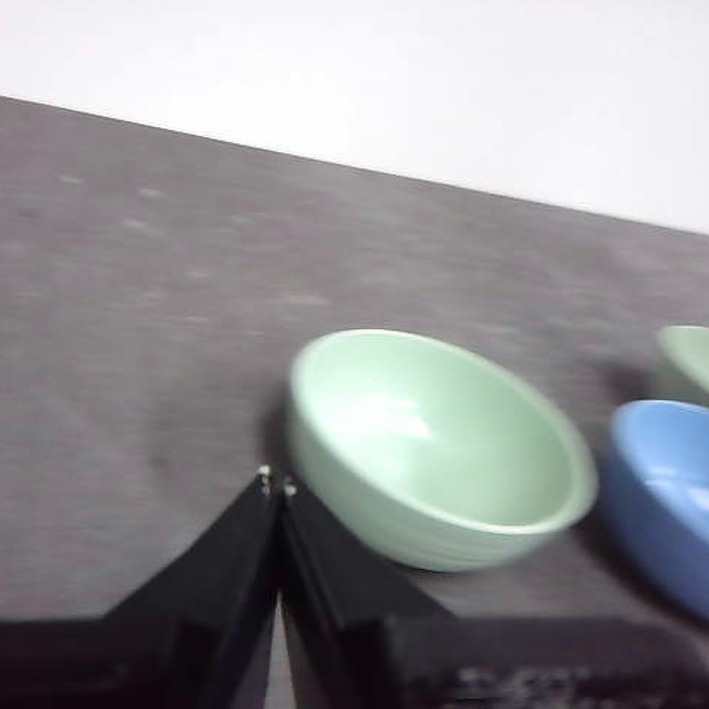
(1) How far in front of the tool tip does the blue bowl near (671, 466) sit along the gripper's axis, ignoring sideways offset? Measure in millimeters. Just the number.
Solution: 232
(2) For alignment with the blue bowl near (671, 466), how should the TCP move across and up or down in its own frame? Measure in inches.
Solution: right by 9.1, down by 5.0
